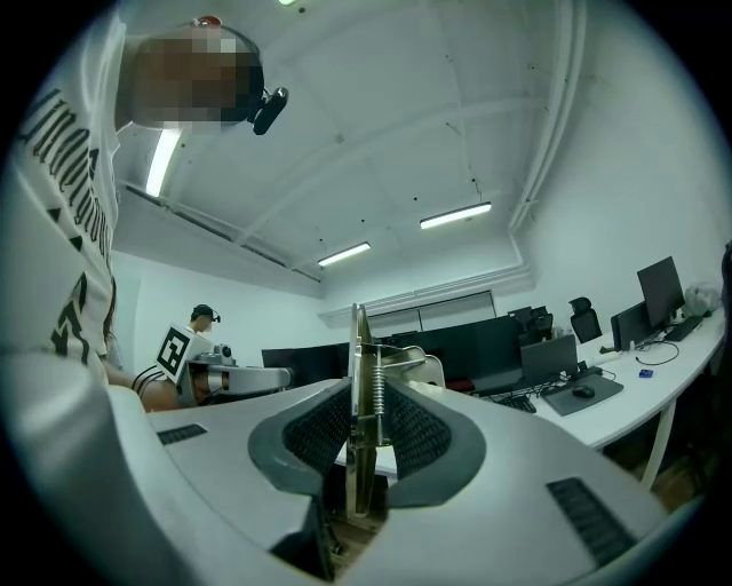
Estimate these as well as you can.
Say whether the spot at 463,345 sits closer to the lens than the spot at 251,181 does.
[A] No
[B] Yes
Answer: B
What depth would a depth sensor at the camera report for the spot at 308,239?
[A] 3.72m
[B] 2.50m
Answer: A
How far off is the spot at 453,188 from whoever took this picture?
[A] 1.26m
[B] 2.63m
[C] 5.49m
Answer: B
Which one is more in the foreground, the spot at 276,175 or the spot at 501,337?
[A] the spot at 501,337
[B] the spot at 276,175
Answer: A
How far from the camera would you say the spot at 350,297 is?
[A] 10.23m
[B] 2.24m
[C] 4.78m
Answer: C
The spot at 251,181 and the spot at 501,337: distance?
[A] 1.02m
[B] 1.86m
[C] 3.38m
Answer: C
